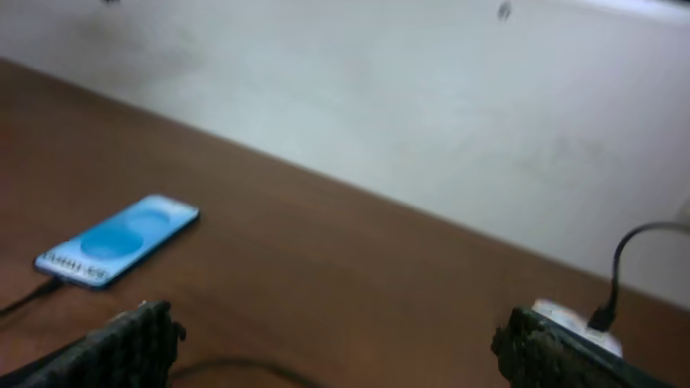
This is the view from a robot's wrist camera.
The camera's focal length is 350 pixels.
The depth of the phone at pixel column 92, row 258 is 0.336 m.
The lateral correction needed for the phone is to the left.
